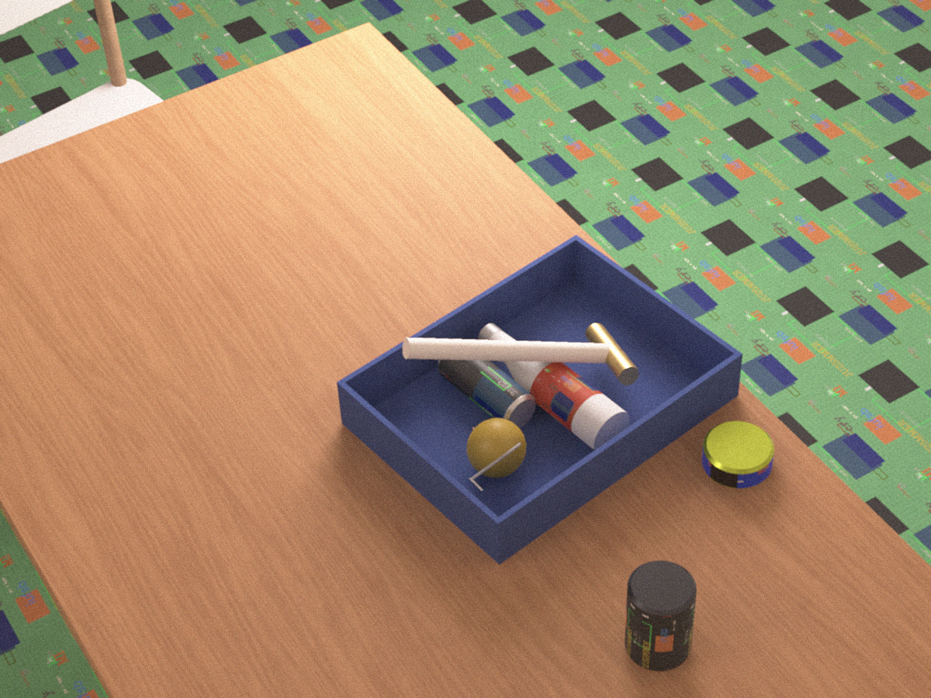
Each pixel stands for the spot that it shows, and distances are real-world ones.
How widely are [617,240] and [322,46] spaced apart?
3.043ft

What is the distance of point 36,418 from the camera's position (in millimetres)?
2259

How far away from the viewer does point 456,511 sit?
2.089 metres

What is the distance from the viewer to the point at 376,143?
2625mm

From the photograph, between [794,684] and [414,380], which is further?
[414,380]

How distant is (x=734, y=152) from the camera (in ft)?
12.130

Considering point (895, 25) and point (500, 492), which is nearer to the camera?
point (500, 492)

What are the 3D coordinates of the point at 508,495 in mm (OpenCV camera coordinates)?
(52, 176, 2138)

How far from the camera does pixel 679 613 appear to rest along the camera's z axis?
1.884 metres

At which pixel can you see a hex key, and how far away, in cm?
[489,466], 210.2 cm

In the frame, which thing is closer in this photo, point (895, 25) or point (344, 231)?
point (344, 231)

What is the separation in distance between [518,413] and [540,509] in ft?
0.543

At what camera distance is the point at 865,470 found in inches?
121.21

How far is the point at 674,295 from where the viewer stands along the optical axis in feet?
11.160

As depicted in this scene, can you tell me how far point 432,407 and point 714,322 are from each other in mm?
1222

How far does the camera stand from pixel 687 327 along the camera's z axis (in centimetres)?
224.4

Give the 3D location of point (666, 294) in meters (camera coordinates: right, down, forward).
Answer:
(0.383, -0.105, 3.405)

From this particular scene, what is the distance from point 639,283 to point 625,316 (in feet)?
0.242
